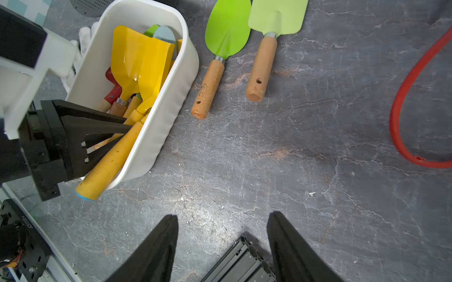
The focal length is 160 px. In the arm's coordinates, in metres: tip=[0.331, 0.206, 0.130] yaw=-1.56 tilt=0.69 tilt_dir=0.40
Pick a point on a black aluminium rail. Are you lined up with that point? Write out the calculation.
Black aluminium rail: pixel (239, 264)
Spot straight below the gripper: (251, 193)
Error right in the image ≈ -0.013 m
Error up in the image ≈ -0.074 m
Image right, in the arm's axes = (cos(yaw), sin(yaw)) = (cos(-1.56), sin(-1.56)) = (0.011, -1.000)
Image up, in the arm's axes = (-sin(yaw), cos(yaw)) = (1.000, 0.011)
Move = error right × image right + error up × image up = -0.013 × (0.011, -1.000) + (-0.074) × (1.000, 0.011) = (-0.074, 0.012) m
Goal = tip + move = (0.331, 0.206) + (-0.074, 0.012) = (0.257, 0.218) m
Length of the move = √((-0.074)² + 0.012²) = 0.075 m
Lined up (within 0.02 m)? 0.075 ≥ 0.02, so no
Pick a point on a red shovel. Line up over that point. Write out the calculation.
Red shovel: pixel (114, 92)
Spot straight below the gripper: (251, 193)
Error right in the image ≈ -0.222 m
Error up in the image ≈ 0.147 m
Image right, in the arm's axes = (cos(yaw), sin(yaw)) = (cos(-1.56), sin(-1.56)) = (0.011, -1.000)
Image up, in the arm's axes = (-sin(yaw), cos(yaw)) = (1.000, 0.011)
Move = error right × image right + error up × image up = -0.222 × (0.011, -1.000) + 0.147 × (1.000, 0.011) = (0.145, 0.224) m
Goal = tip + move = (0.331, 0.206) + (0.145, 0.224) = (0.476, 0.430) m
Length of the move = √(0.145² + 0.224²) = 0.267 m
Lined up already (within 0.02 m)? 0.267 ≥ 0.02, so no
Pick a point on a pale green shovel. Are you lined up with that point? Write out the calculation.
Pale green shovel: pixel (277, 17)
Spot straight below the gripper: (251, 193)
Error right in the image ≈ 0.044 m
Error up in the image ≈ 0.224 m
Image right, in the arm's axes = (cos(yaw), sin(yaw)) = (cos(-1.56), sin(-1.56)) = (0.011, -1.000)
Image up, in the arm's axes = (-sin(yaw), cos(yaw)) = (1.000, 0.011)
Move = error right × image right + error up × image up = 0.044 × (0.011, -1.000) + 0.224 × (1.000, 0.011) = (0.224, -0.042) m
Goal = tip + move = (0.331, 0.206) + (0.224, -0.042) = (0.555, 0.164) m
Length of the move = √(0.224² + (-0.042)²) = 0.228 m
Lined up (within 0.02 m)? 0.228 ≥ 0.02, so no
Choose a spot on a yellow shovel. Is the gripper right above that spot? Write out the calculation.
Yellow shovel: pixel (156, 68)
Spot straight below the gripper: (251, 193)
Error right in the image ≈ -0.130 m
Error up in the image ≈ 0.166 m
Image right, in the arm's axes = (cos(yaw), sin(yaw)) = (cos(-1.56), sin(-1.56)) = (0.011, -1.000)
Image up, in the arm's axes = (-sin(yaw), cos(yaw)) = (1.000, 0.011)
Move = error right × image right + error up × image up = -0.130 × (0.011, -1.000) + 0.166 × (1.000, 0.011) = (0.165, 0.132) m
Goal = tip + move = (0.331, 0.206) + (0.165, 0.132) = (0.496, 0.338) m
Length of the move = √(0.165² + 0.132²) = 0.211 m
Lined up (within 0.02 m)? 0.211 ≥ 0.02, so no
